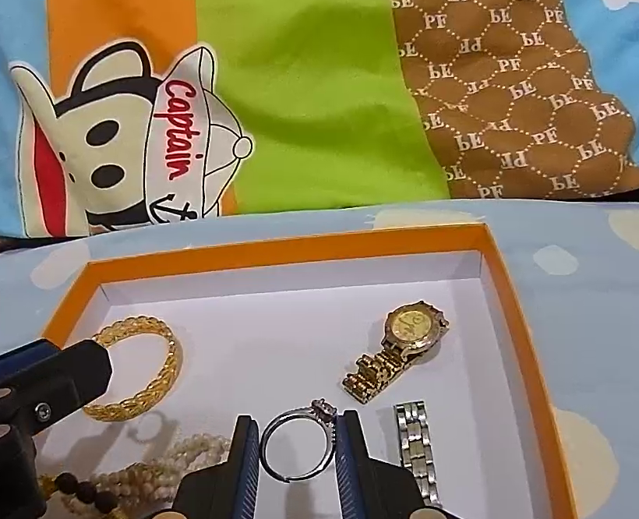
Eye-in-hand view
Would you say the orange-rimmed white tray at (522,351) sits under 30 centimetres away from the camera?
Yes
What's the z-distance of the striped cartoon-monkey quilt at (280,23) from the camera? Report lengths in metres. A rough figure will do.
0.33 metres
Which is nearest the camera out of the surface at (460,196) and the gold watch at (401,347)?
The gold watch at (401,347)
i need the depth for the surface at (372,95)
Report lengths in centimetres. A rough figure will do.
33 centimetres
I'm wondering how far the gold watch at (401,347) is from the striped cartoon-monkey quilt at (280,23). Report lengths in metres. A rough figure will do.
0.26 metres
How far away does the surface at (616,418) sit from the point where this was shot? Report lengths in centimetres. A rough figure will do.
15 centimetres
